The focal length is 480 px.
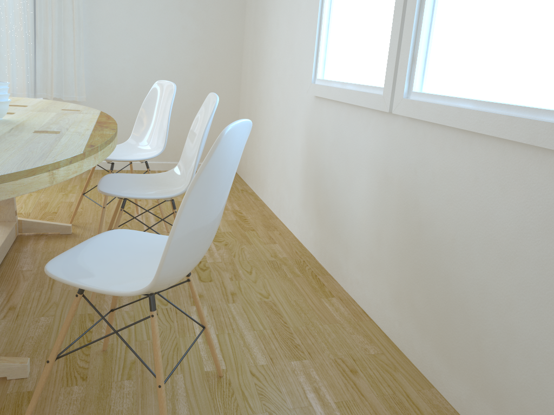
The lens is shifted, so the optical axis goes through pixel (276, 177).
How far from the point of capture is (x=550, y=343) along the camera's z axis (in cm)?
122

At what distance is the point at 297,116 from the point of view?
3020mm

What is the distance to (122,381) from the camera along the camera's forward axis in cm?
156

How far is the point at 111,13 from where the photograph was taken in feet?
13.3

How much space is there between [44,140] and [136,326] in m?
0.79

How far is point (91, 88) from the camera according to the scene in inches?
163

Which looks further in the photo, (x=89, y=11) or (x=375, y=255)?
(x=89, y=11)

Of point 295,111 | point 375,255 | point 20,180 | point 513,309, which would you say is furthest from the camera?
point 295,111

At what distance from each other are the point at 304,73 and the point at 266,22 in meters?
1.02

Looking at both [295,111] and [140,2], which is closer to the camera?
[295,111]

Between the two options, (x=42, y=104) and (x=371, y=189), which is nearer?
(x=371, y=189)

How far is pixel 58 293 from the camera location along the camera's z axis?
2089mm

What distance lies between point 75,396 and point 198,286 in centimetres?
84

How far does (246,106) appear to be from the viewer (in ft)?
14.1

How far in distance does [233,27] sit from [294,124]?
5.63 feet

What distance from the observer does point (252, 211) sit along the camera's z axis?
3475mm

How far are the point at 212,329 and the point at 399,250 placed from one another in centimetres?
81

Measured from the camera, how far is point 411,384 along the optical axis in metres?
1.67

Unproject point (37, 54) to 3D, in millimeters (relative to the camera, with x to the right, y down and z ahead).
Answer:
(-1941, -994, 3882)

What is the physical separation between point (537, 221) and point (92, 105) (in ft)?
12.4

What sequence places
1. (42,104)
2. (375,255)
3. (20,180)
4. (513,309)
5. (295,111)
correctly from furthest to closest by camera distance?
(295,111), (42,104), (375,255), (513,309), (20,180)

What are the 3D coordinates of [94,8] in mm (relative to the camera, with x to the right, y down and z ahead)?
(-1525, -1413, 4000)

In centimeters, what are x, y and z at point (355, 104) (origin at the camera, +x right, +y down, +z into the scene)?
(35, -33, 216)
